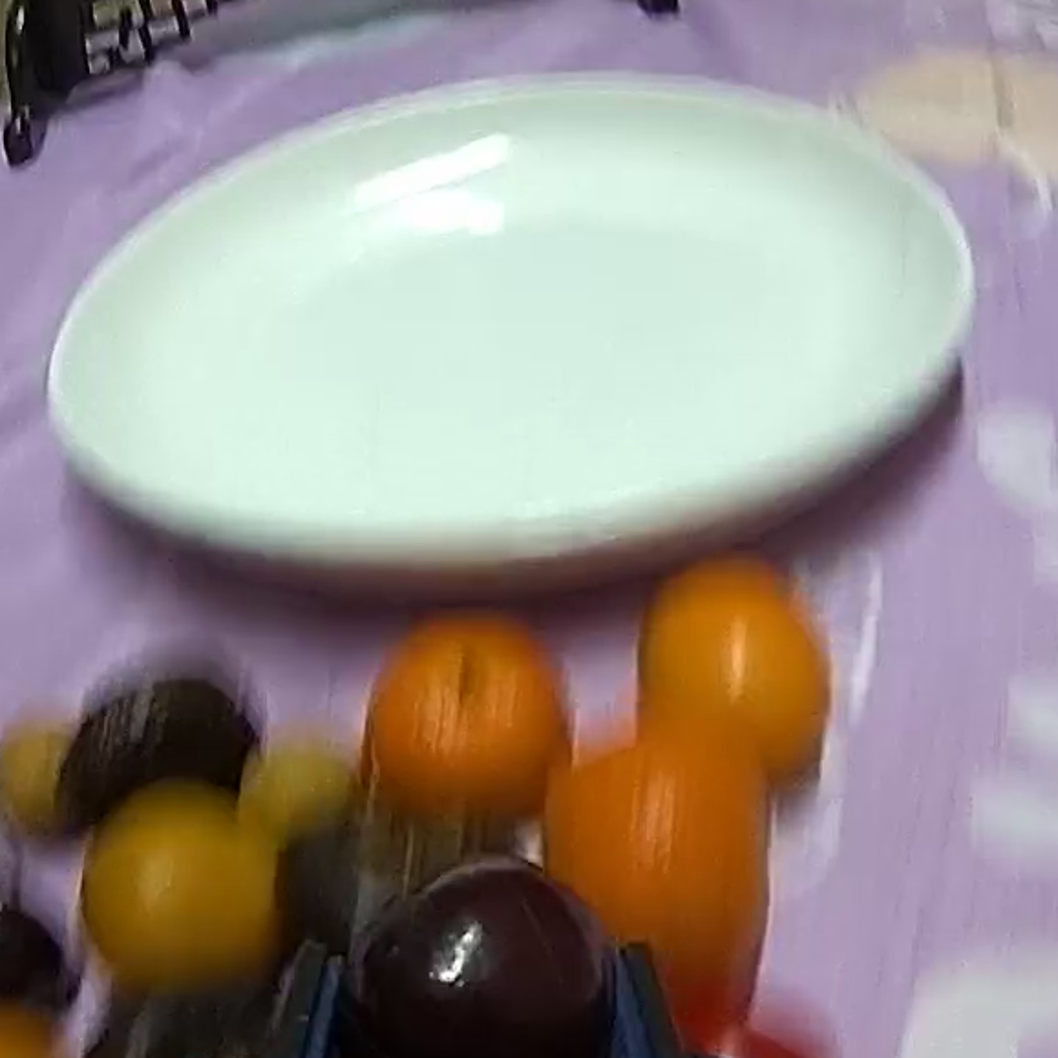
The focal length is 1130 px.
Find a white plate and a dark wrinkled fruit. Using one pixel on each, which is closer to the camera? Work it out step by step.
White plate: at (494, 324), depth ≈ 31.2 cm
Dark wrinkled fruit: at (179, 728), depth ≈ 19.6 cm
Compare the depths: 19.6 < 31.2
Closer to the camera: dark wrinkled fruit
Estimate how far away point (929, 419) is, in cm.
26.5
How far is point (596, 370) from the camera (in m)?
0.290
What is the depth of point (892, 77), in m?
0.431
